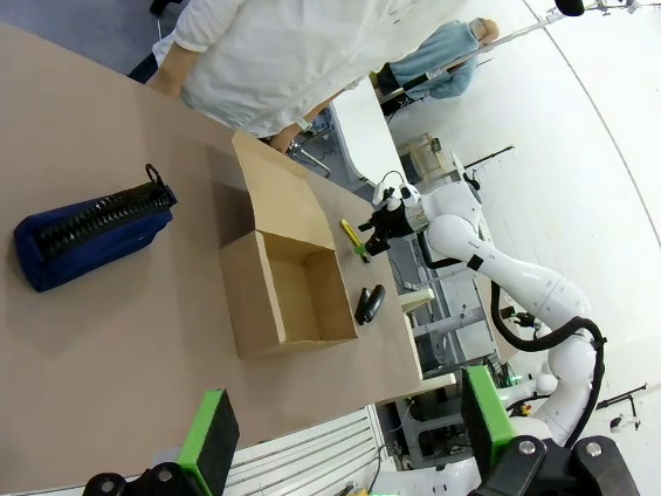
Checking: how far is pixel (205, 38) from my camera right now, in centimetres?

Somewhere near 68.4 cm.

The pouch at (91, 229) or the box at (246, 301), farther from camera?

The box is the farther one.

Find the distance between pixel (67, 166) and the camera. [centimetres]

Estimated at 47.7 cm.

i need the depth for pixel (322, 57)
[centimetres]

Pixel (322, 57) sits about 75.3 cm away.

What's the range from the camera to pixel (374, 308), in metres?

The depth is 1.023 m.

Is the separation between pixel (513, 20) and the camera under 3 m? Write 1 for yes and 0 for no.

0

